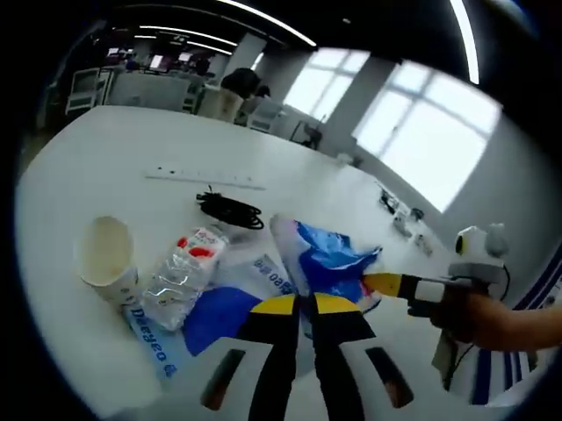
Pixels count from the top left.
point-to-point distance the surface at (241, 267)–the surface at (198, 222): 108 millimetres.
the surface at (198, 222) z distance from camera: 271 millimetres.
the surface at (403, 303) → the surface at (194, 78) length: 3254 millimetres.
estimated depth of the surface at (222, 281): 211 millimetres.
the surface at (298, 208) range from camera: 469 millimetres.
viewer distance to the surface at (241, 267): 243 millimetres.
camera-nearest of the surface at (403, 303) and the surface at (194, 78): The surface at (403, 303).
